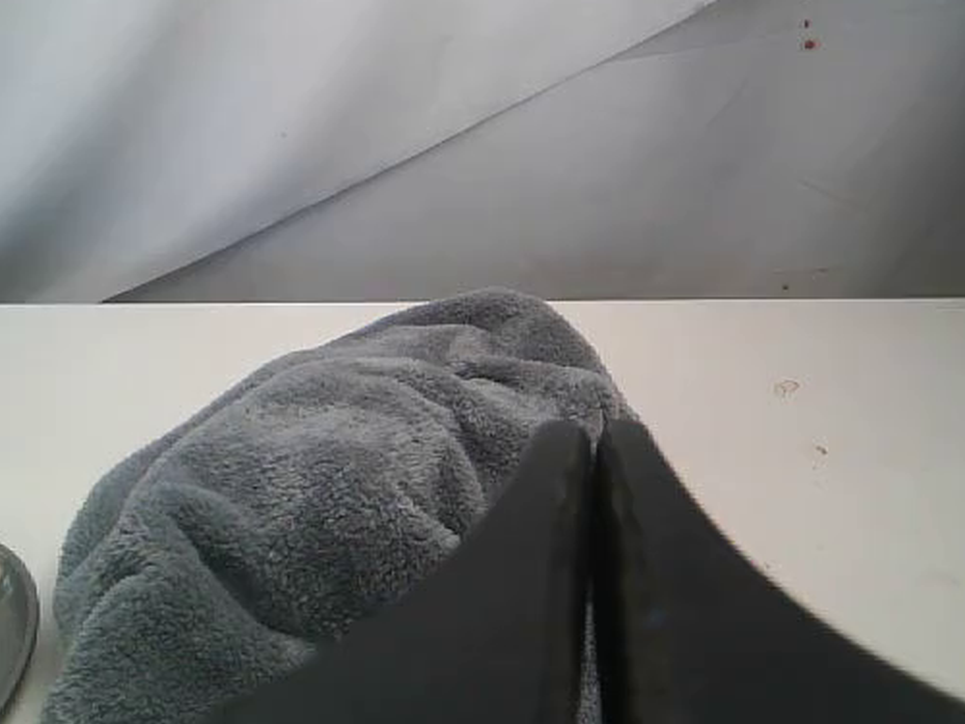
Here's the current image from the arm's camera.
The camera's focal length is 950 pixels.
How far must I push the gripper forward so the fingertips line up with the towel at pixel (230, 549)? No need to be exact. around 7 inches
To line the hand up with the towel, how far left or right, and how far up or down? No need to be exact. 5 inches left and 5 inches down
